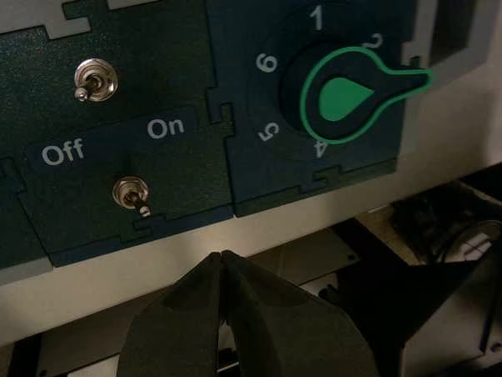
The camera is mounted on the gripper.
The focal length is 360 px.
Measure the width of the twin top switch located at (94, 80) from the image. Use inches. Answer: 0.7 in
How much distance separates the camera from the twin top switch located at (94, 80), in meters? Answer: 0.147 m
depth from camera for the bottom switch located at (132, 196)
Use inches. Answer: 6.7 in
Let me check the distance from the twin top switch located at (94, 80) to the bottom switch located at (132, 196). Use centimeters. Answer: 5.4 cm
